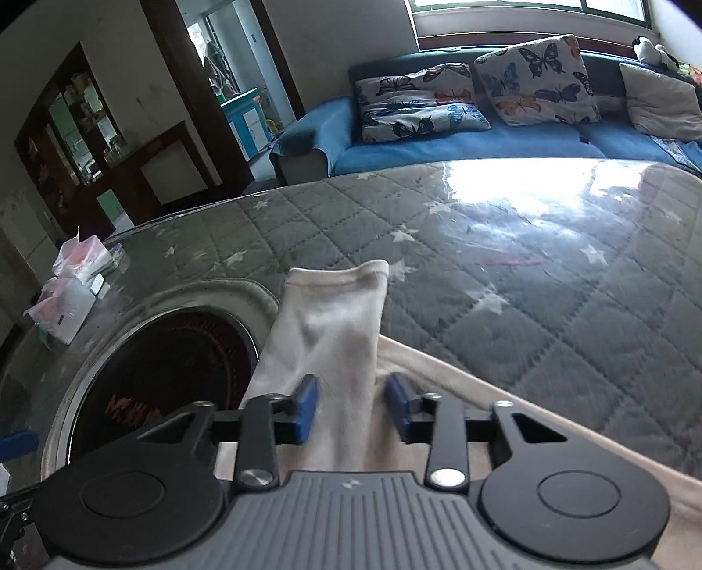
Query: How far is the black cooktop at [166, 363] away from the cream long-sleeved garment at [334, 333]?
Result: 16.0 cm
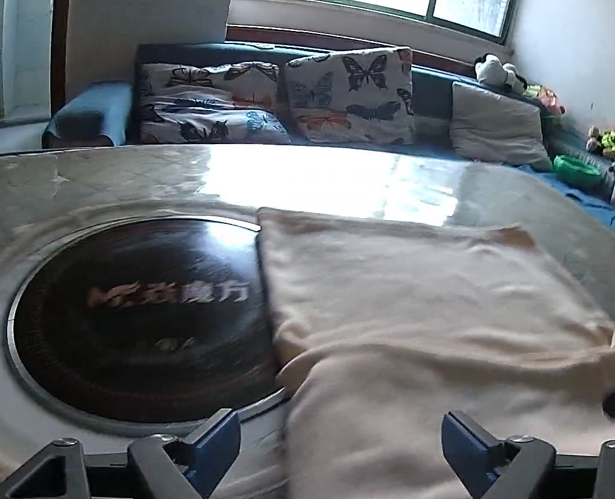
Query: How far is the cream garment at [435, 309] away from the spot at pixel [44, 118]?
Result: 373.9 cm
